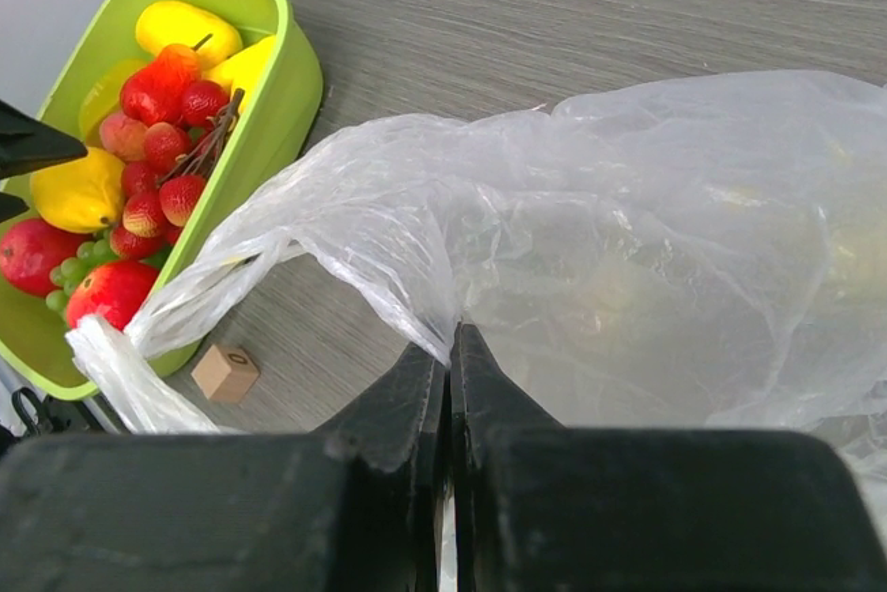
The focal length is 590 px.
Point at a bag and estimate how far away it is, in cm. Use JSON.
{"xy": [725, 248], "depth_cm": 25.1}
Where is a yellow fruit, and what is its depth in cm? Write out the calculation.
Pixel: (76, 191)
Edges: (30, 189), (121, 189)
Size in pixels = 121 - 30 = 91 px
Physical size ≈ 7.3 cm
Depth = focal length × physical size / size in pixels = 590 × 7.3 / 91 = 47.3 cm
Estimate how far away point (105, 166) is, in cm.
48.3
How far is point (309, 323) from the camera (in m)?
0.44
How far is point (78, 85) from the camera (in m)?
0.56
